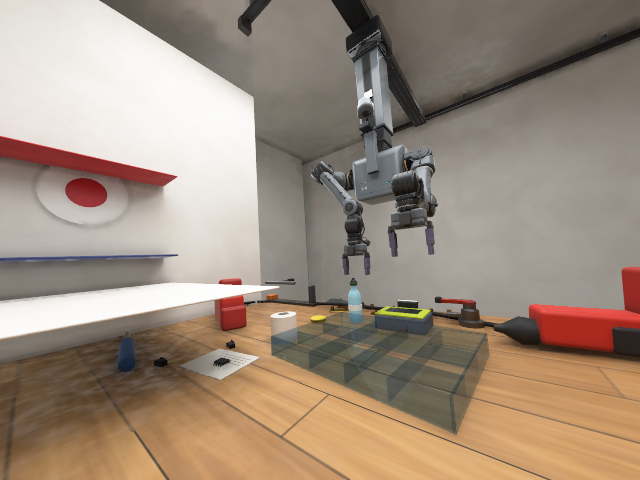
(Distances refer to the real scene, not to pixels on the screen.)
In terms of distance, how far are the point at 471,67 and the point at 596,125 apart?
1.017 m

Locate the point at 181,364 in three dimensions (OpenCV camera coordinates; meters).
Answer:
(-0.393, 0.353, 0.638)

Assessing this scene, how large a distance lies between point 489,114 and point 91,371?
3.070m

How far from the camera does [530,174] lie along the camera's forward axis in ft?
6.270

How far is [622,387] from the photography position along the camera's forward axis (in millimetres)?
418

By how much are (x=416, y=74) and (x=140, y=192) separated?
86.58 inches

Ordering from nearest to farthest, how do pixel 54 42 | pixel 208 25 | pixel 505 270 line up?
pixel 54 42, pixel 208 25, pixel 505 270

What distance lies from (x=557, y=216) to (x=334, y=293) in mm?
2330

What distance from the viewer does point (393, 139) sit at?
264.8 centimetres

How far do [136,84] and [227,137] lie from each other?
1.566 ft

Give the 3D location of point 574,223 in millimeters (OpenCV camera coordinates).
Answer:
(1978, -128, 1749)

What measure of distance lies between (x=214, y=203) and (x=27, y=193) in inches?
26.95

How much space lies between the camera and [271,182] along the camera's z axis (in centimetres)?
282.7

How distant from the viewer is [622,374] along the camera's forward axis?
459 mm

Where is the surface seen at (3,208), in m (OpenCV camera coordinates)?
(-1.069, -0.106, 0.760)

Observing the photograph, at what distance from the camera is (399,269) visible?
8.408ft

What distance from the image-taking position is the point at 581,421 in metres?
0.345

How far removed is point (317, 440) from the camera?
13.41 inches

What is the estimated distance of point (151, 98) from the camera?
1141 mm

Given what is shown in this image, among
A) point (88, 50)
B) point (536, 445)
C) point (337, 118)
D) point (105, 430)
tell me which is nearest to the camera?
point (536, 445)

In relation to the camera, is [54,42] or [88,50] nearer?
[54,42]

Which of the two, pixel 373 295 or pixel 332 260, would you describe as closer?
pixel 373 295

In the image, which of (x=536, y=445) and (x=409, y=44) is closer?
(x=536, y=445)
